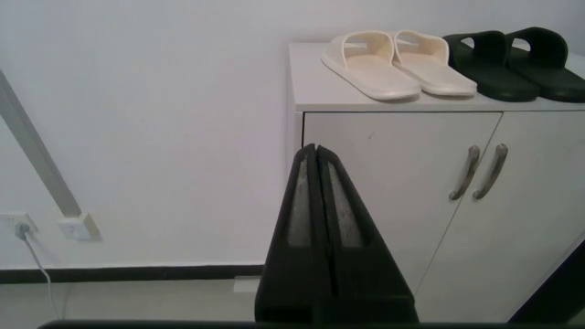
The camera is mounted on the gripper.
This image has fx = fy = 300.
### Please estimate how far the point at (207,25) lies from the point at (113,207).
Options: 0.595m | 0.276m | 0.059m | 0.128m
0.595m

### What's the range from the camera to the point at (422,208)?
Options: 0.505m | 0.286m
0.505m

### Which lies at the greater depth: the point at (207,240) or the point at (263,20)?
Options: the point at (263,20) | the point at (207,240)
the point at (207,240)

